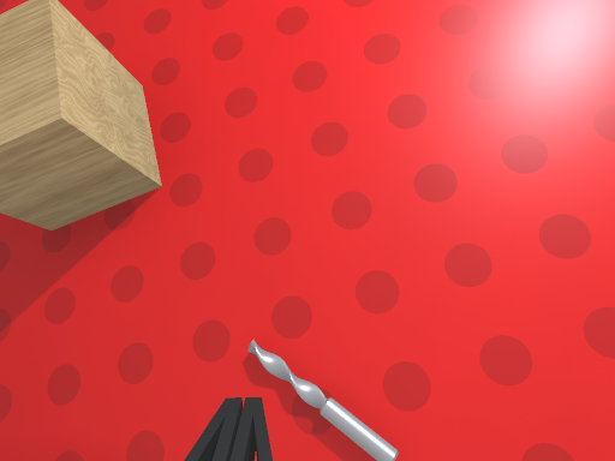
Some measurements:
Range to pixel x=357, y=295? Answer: 16.6 cm from the camera.
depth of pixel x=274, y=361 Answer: Roughly 16.2 cm.
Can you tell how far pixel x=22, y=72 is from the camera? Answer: Around 15.6 cm.
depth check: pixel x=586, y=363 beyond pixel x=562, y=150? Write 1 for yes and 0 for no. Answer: 0
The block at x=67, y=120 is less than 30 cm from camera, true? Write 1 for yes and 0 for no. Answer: 1
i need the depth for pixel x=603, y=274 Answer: That's 14.8 cm.
